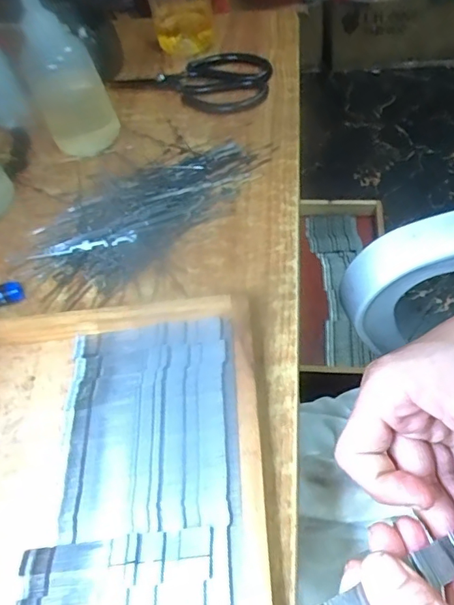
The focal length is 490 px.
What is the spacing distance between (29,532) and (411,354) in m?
0.227

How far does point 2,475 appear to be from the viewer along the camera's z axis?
0.304m

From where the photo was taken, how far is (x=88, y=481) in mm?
293

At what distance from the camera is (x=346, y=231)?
3.680 ft

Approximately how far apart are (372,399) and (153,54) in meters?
0.522

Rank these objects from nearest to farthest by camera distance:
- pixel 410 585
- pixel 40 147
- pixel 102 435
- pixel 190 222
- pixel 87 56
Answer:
pixel 410 585 < pixel 102 435 < pixel 190 222 < pixel 87 56 < pixel 40 147

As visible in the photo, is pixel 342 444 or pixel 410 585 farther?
pixel 342 444

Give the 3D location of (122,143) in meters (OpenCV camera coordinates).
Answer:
(-0.100, -0.154, 0.477)

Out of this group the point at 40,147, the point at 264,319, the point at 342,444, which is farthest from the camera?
the point at 40,147

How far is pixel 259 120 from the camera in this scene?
478 mm

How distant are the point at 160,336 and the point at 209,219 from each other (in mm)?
121

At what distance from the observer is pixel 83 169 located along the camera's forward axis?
1.540 feet

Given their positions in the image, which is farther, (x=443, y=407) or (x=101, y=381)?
(x=101, y=381)

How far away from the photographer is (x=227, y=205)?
1.381 feet

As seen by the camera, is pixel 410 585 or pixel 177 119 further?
pixel 177 119

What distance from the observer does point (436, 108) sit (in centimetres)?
168.8

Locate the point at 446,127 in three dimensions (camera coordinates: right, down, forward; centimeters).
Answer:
(75.2, -60.1, 161.5)

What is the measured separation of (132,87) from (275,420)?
42.1cm

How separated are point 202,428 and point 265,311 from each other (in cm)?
9.7

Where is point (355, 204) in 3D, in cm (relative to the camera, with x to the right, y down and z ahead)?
(30.6, -23.3, 113.6)

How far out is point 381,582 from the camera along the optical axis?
0.195 metres

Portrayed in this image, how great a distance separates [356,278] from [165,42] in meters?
0.367

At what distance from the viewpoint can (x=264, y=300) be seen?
357 mm
